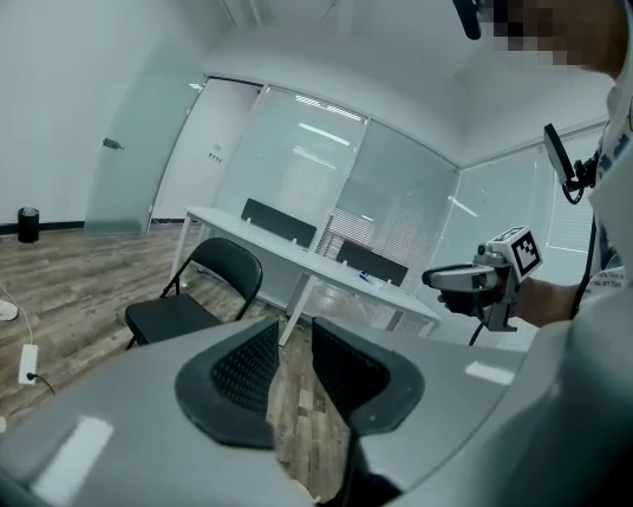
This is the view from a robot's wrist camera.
How far does the camera sit from point (305, 346)? Round it.
~1.6 metres.
In this picture, how far from the camera is point (139, 318)? Round it.
~0.5 metres.
Find the depth of point (299, 272). Round it.
~1.9 metres.
Which is further into the scene, point (174, 318) or point (154, 182)?
Point (154, 182).
Can you tell how far point (229, 176) is from the camera? Round it.
~1.7 metres.
